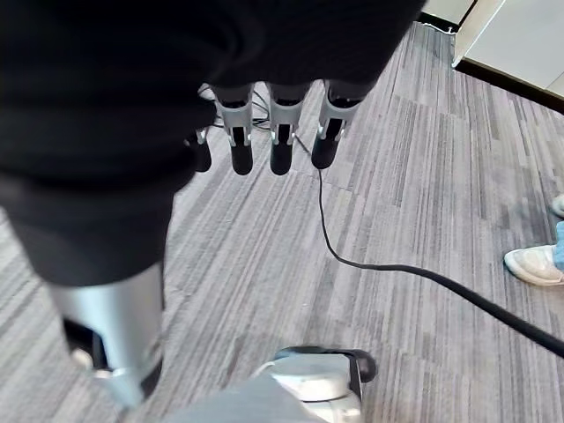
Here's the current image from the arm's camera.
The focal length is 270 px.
Distance of the point at <403, 77> from the lens?
Answer:
About 109.8 cm
what is distance of the point at <188, 128> to the camera
Answer:
About 7.8 cm
Would you say the point at <379, 342> is behind the point at <440, 223>, depth-wise, from the camera's view? Write 1 for yes and 0 for no.
Answer:
0
the depth at the point at <178, 40>?
Answer:
About 5.9 cm
distance camera the point at <70, 264>
Answer:
About 10.2 cm
For this image, determine the depth of the point at <104, 163>.
Answer:
About 8.2 cm
What is the direct line distance between the point at <188, 128> and the point at <70, 264>?
Answer:
About 7.0 cm
